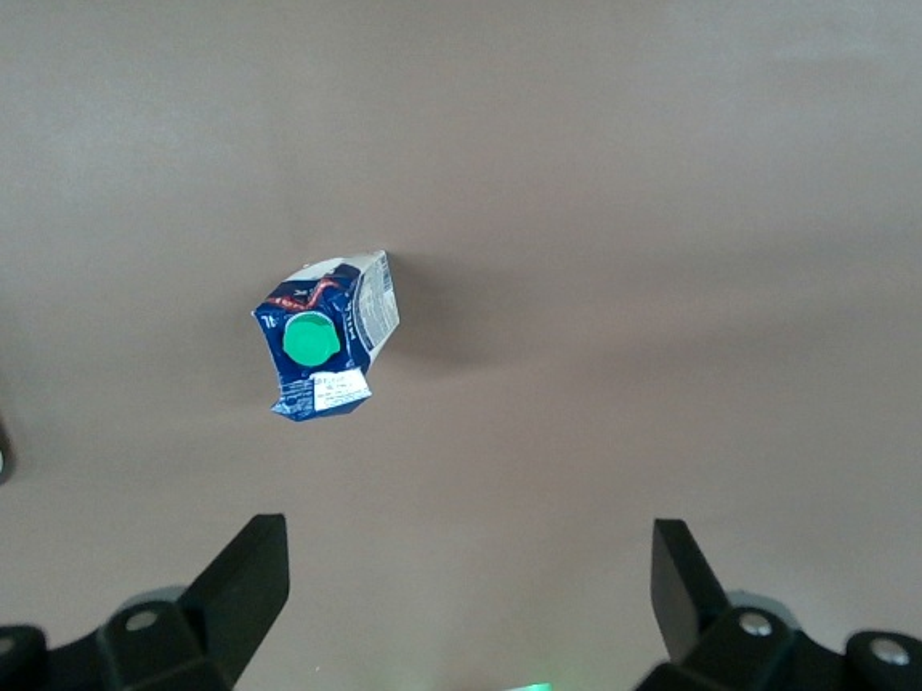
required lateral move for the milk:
left
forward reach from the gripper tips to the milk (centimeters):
23.0
